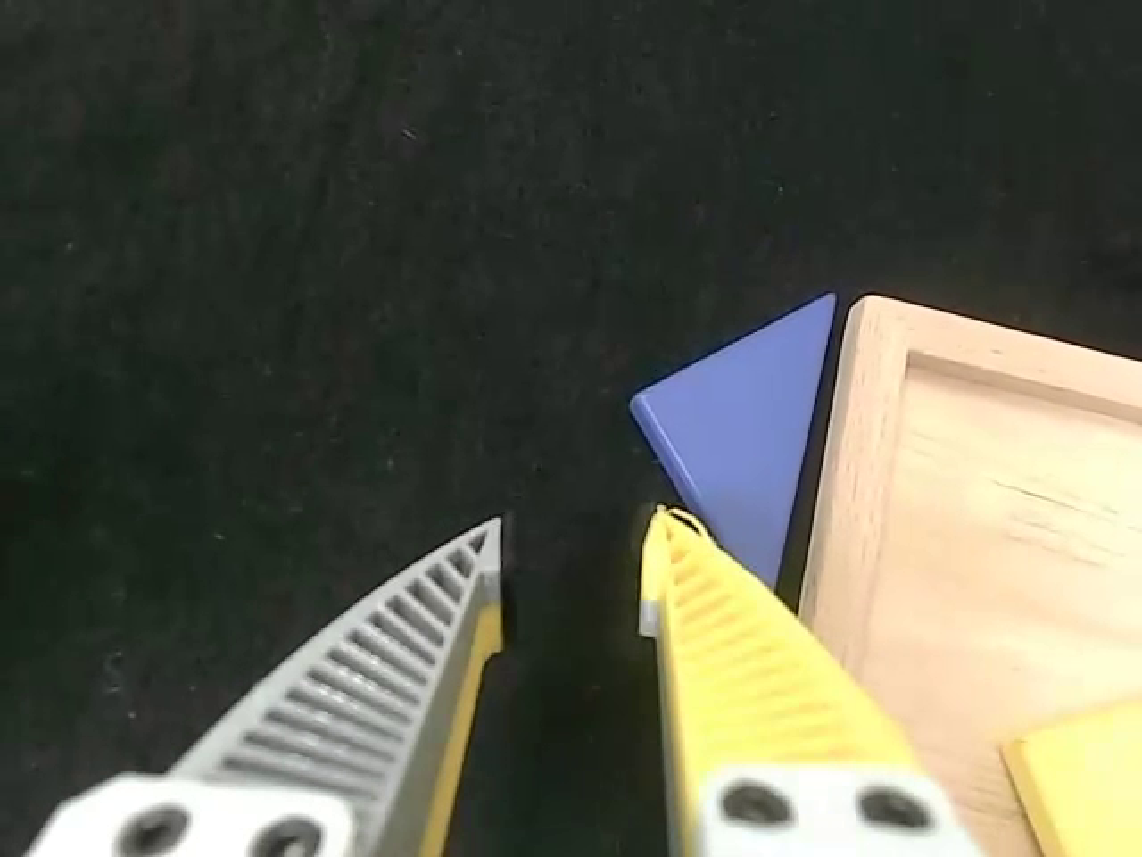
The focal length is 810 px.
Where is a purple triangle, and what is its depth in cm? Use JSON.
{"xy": [739, 431], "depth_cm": 15.4}
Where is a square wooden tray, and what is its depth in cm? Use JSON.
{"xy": [962, 520], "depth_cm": 16.1}
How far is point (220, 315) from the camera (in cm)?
15.7
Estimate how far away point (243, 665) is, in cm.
14.3
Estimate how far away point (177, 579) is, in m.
0.15
